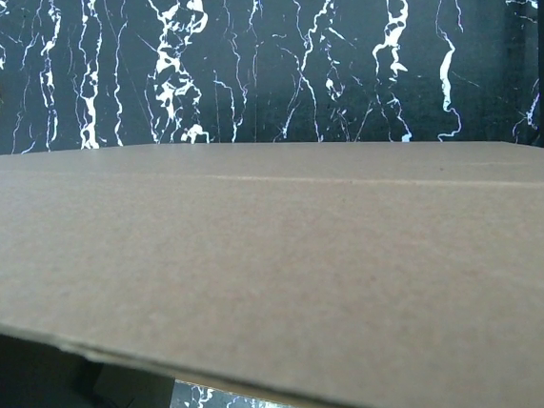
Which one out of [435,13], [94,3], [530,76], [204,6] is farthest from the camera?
[94,3]

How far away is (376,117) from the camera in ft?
1.005

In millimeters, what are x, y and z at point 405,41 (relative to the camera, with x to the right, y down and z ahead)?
(109, -133, 301)

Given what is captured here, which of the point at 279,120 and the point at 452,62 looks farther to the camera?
the point at 279,120

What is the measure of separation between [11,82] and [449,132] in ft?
1.599

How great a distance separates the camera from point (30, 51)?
438 millimetres

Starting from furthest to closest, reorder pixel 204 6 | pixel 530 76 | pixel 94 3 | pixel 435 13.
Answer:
pixel 94 3 > pixel 204 6 > pixel 435 13 > pixel 530 76

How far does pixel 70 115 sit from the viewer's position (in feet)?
1.358

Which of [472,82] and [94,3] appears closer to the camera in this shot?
[472,82]

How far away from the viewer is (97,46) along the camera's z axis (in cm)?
40.5

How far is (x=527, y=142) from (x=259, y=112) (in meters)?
0.216

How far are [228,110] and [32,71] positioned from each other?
0.263 metres

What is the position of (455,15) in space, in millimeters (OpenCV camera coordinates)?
(146, -149, 289)

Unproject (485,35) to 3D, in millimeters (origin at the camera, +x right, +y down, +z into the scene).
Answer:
(165, -130, 281)

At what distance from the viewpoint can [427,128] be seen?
11.55 inches

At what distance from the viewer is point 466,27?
0.938ft

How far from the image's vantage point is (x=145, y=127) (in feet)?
1.248

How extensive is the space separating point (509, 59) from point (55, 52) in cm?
45.8

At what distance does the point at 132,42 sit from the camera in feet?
1.278

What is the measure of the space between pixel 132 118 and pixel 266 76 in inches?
5.88

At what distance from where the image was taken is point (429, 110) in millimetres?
293

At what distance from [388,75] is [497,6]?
0.307 feet

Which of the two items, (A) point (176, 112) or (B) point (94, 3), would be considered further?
(B) point (94, 3)
